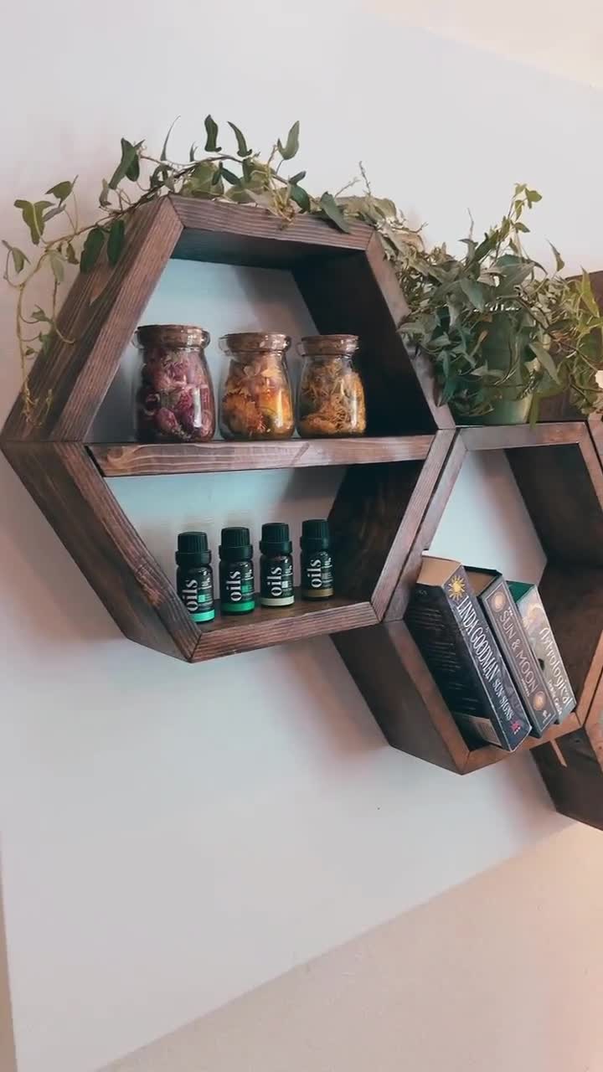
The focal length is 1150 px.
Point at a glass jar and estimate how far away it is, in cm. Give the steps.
Location: (174, 385)
Edges: (171, 324), (177, 442)
Size in the image = √((177 − 171)² + (442 − 324)²) = 118 px
Physical size ≈ 8.9 cm
Distance from the camera = focal length × physical size ÷ size in the image = 1150 × 8.9 ÷ 118 = 86.7 cm
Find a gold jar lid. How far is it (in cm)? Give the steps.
Location: (172, 336)
Edges: (136, 335), (208, 337)
Size in the image = √((208 − 136)² + (337 − 335)²) = 72 px
Physical size ≈ 5.4 cm
Distance from the camera = focal length × physical size ÷ size in the image = 1150 × 5.4 ÷ 72 = 86.2 cm
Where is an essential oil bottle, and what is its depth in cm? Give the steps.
Location: (195, 576)
Edges: (190, 533), (201, 621)
Size in the image = √((201 − 190)² + (621 − 533)²) = 89 px
Physical size ≈ 6.9 cm
Distance from the camera = focal length × physical size ÷ size in the image = 1150 × 6.9 ÷ 89 = 89.2 cm
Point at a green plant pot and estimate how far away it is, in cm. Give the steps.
Location: (501, 413)
Edges: (457, 422), (530, 405)
Size in the image = √((530 − 457)² + (422 − 405)²) = 75 px
Physical size ≈ 6.8 cm
Distance from the camera = focal length × physical size ÷ size in the image = 1150 × 6.8 ÷ 75 = 104.3 cm
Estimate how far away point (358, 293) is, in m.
0.97
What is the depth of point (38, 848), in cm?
91.3
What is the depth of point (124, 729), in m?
0.95
